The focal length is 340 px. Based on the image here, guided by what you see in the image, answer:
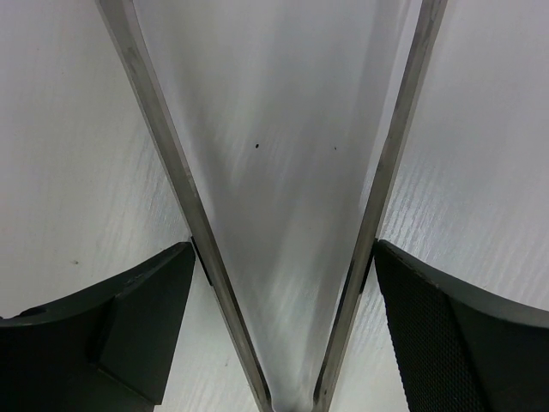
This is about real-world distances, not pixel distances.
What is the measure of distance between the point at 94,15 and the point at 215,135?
0.214 feet

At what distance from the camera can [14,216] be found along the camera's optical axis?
150 millimetres

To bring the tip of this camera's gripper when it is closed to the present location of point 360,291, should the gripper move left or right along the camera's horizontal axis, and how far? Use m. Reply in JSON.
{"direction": "right", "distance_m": 0.037}

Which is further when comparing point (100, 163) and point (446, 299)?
point (100, 163)

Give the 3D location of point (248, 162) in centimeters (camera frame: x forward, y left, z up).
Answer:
(14.2, 1.3, 1.9)

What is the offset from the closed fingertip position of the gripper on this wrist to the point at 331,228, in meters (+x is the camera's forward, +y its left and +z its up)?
(-0.001, -0.022, 0.009)

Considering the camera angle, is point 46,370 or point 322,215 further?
point 322,215

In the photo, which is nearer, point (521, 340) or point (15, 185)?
point (521, 340)

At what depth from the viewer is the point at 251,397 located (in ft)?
0.56

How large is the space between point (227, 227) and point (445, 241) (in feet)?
0.32

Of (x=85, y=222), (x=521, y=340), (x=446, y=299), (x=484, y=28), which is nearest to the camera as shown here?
(x=521, y=340)

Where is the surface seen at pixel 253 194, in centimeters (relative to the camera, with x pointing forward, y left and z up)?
(14.5, 1.1, 0.5)

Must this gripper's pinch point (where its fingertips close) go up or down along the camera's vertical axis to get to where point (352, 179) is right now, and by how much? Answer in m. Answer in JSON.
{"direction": "up", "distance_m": 0.031}

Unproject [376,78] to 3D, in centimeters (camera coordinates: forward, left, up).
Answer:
(13.3, -3.9, 5.1)

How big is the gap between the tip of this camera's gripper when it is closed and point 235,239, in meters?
0.02

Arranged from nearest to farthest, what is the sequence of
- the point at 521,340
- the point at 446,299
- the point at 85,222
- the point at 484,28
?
the point at 521,340 → the point at 446,299 → the point at 484,28 → the point at 85,222

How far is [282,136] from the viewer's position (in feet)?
0.46

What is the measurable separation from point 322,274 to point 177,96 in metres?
0.10

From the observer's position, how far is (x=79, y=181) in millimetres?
146

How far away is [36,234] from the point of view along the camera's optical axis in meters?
0.15

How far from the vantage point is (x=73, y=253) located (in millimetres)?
154

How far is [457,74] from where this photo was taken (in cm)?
13.2

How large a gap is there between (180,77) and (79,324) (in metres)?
0.10

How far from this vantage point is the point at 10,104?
13.8cm

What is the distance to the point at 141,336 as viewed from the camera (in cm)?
9.9

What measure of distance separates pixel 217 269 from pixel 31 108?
0.341 ft

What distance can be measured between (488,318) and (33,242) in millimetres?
178
